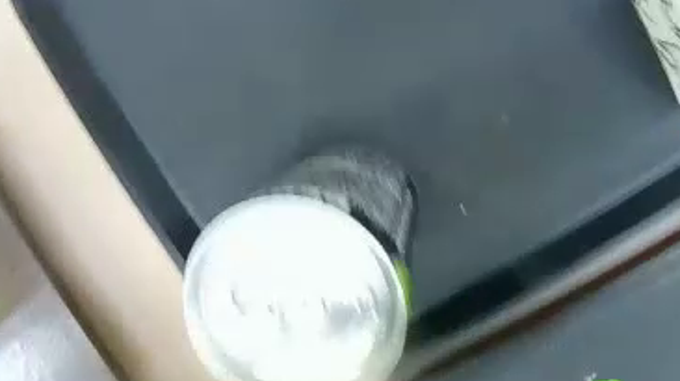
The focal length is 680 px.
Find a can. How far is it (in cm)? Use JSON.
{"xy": [296, 275], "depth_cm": 15.1}
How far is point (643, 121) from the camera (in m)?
0.25
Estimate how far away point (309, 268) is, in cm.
15.0
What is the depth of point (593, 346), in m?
0.27
